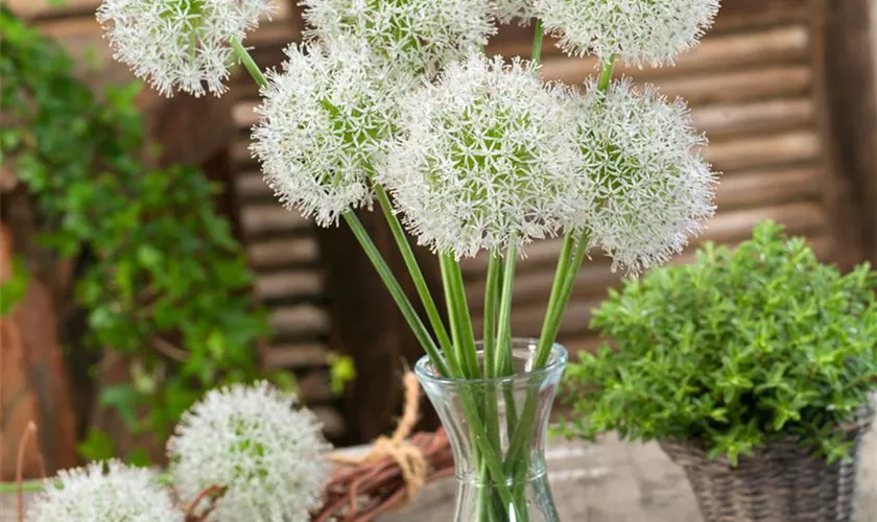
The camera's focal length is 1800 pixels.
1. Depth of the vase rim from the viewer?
about 41.1 inches
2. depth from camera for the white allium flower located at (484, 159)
about 34.0 inches
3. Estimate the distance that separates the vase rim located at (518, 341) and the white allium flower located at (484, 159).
about 8.1 inches
